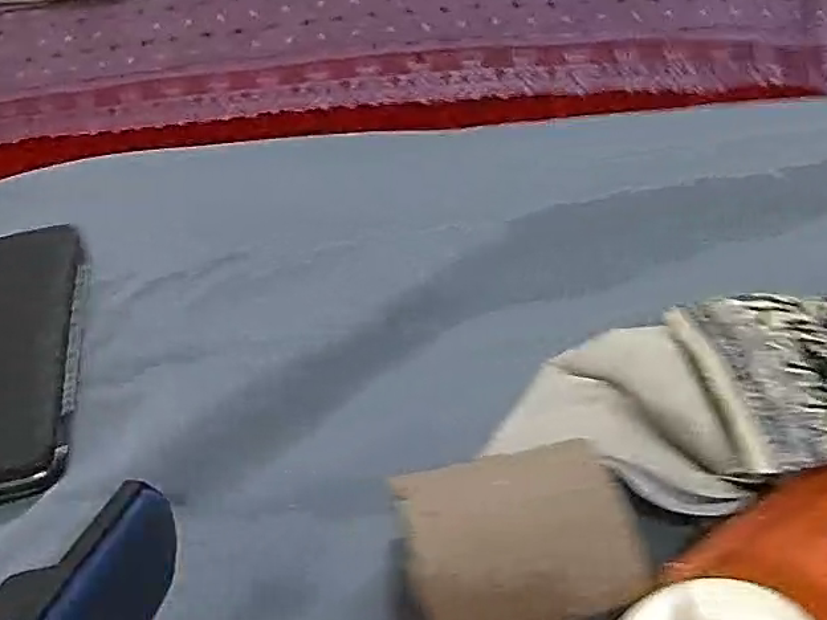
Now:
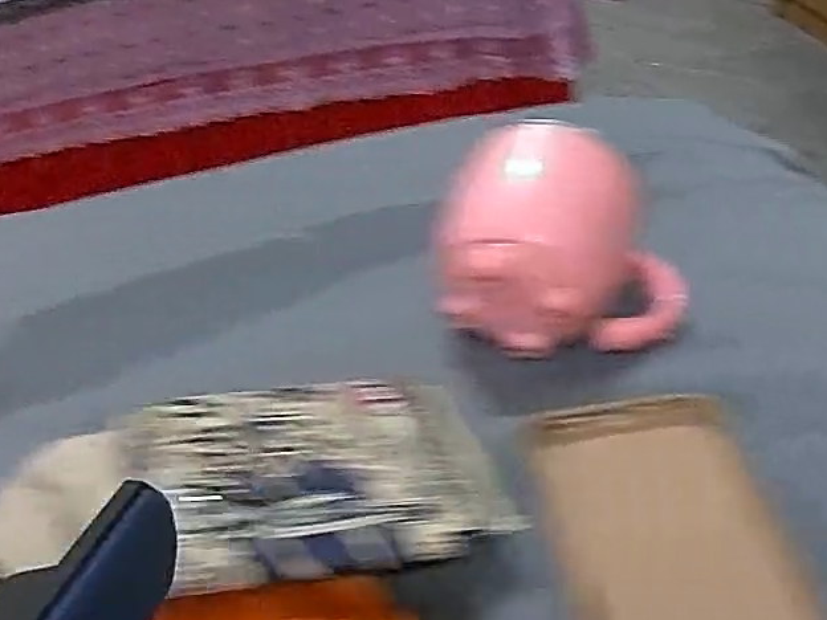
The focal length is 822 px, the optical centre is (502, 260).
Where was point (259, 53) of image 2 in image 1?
[545, 33]
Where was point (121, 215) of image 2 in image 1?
[560, 139]
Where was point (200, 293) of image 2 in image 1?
[691, 213]
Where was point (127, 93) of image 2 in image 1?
[407, 58]
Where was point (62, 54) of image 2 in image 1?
[343, 13]
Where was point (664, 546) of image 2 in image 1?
out of view
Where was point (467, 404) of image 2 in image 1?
out of view
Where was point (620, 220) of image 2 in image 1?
out of view
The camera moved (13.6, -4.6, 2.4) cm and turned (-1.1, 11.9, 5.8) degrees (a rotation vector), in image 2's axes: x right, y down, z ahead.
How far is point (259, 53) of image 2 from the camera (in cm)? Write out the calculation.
Match in image 1: (545, 33)
Lens distortion: too large to triangulate
Depth ~ 111.1 cm
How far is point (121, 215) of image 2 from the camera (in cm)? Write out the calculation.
Match in image 1: (560, 139)
Lens distortion: too large to triangulate
Depth ~ 40.0 cm
